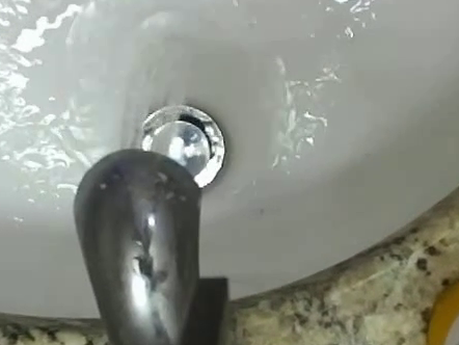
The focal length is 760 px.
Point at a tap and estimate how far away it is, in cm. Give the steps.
Position in the image: (138, 192)
Edge pixels: (82, 252), (197, 252)
Apparent size = 197 − 82 = 115 px
Physical size ≈ 3.6 cm
Depth = focal length × physical size ÷ apparent size = 760 × 3.6 ÷ 115 = 23.8 cm
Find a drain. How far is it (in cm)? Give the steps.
Position in the image: (180, 130)
Edge pixels: (150, 115), (223, 163)
Apparent size = √((223 − 150)² + (163 − 115)²) = 87 px
Physical size ≈ 3.5 cm
Depth = focal length × physical size ÷ apparent size = 760 × 3.5 ÷ 87 = 30.6 cm
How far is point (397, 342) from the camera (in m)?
0.322
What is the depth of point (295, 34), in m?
0.300
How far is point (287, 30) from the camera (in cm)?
29.9
